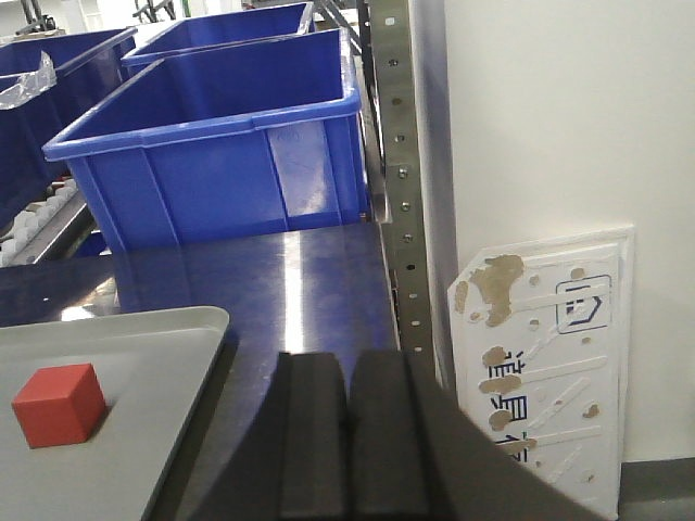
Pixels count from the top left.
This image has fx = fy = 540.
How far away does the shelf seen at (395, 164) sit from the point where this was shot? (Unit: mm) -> Looks like 725 millimetres.
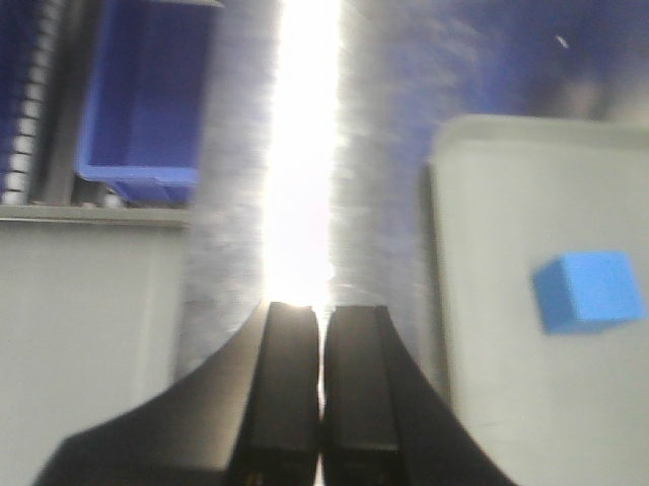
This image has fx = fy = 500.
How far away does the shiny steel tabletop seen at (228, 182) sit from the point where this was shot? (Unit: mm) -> Looks like 303 millimetres.
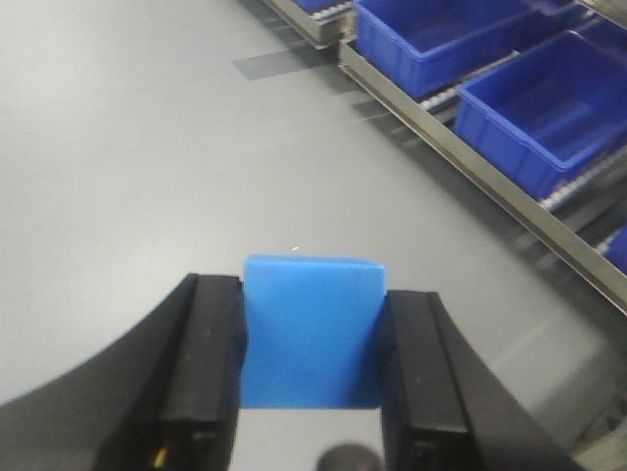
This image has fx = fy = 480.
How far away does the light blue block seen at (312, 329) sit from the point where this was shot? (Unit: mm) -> Looks like 126 millimetres.
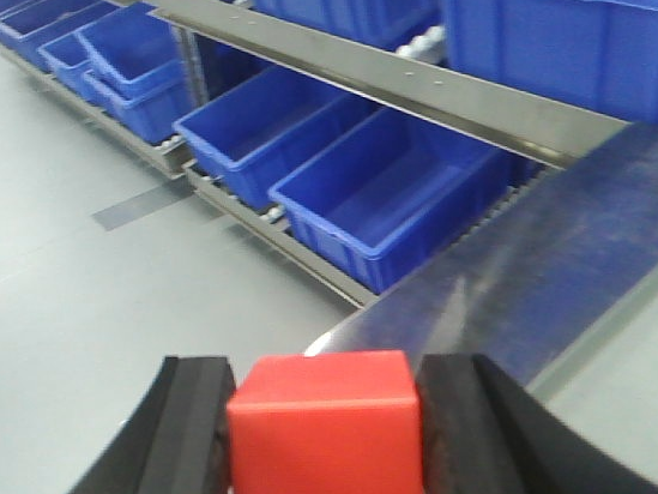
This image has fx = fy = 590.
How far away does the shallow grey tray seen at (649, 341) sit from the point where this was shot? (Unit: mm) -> Looks like 427 millimetres.
